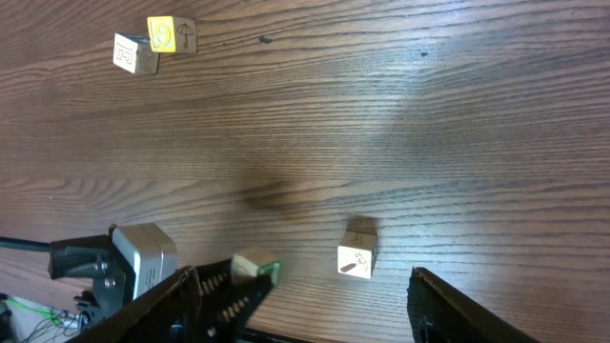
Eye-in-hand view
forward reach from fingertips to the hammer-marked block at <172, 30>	22.6 cm
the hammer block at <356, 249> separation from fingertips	18.6 cm
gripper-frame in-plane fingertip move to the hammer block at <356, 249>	4.7 cm to the right, 10.4 cm down
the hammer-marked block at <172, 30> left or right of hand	left
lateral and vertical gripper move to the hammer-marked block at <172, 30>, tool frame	11.6 cm to the left, 7.1 cm up
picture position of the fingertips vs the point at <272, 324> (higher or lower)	higher
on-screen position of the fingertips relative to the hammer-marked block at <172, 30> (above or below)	below
